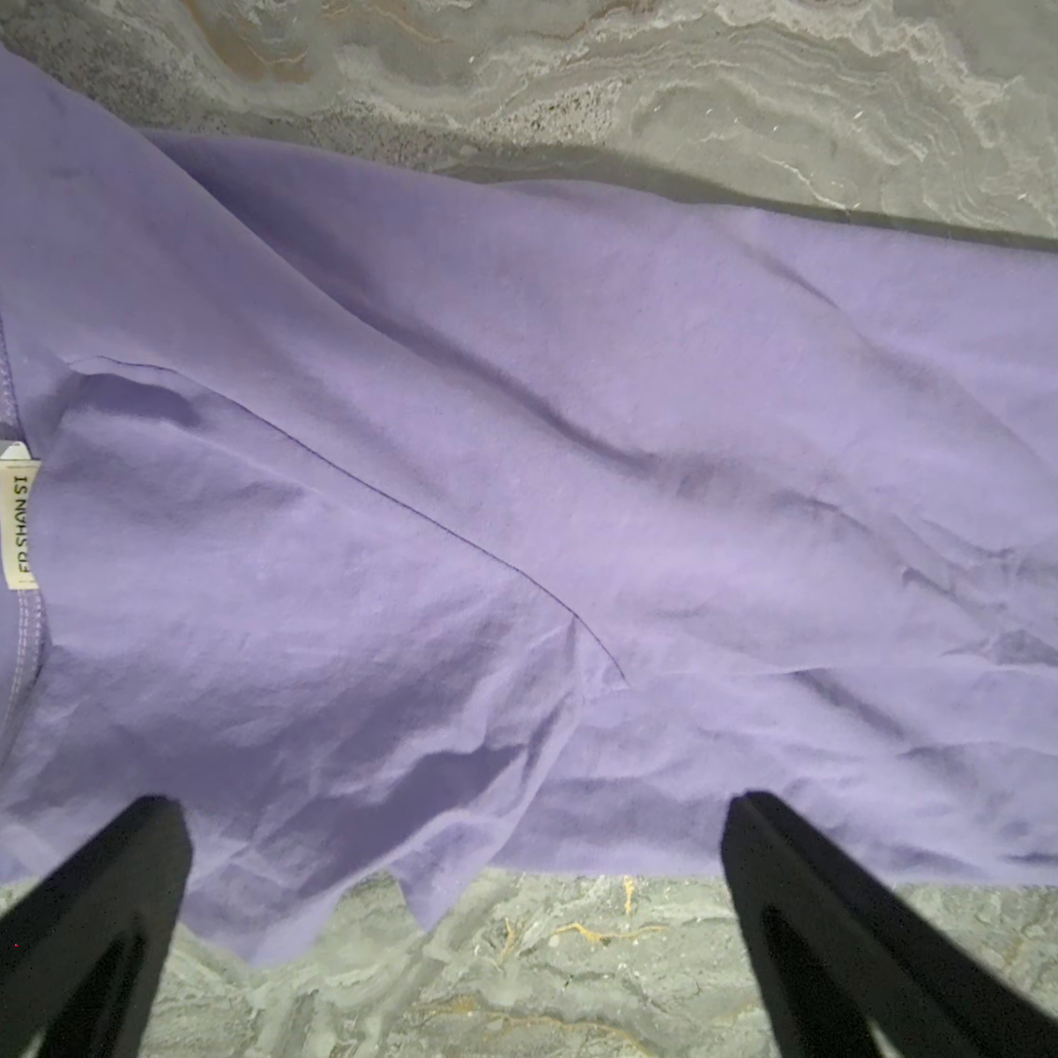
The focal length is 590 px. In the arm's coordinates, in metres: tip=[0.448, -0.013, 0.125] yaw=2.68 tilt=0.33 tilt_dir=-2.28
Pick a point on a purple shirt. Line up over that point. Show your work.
Purple shirt: pixel (539, 458)
Where the gripper would land: (431, 603)
Offset right in the picture ≈ 0.036 m
Offset up in the picture ≈ 0.047 m
Picture right, in the arm's axes = (cos(yaw), sin(yaw)) = (cos(2.68), sin(2.68)) = (-0.895, 0.445)
Picture up, in the arm's axes = (-sin(yaw), cos(yaw)) = (-0.445, -0.895)
Move = offset right × picture right + offset up × picture up = 0.036 × (-0.895, 0.445) + 0.047 × (-0.445, -0.895) = (-0.053, -0.026) m
New position = tip + move = (0.448, -0.013) + (-0.053, -0.026) = (0.395, -0.039) m
Length of the move = √((-0.053)² + (-0.026)²) = 0.059 m
Lined up already (within 0.02 m)? 0.059 ≥ 0.02, so no
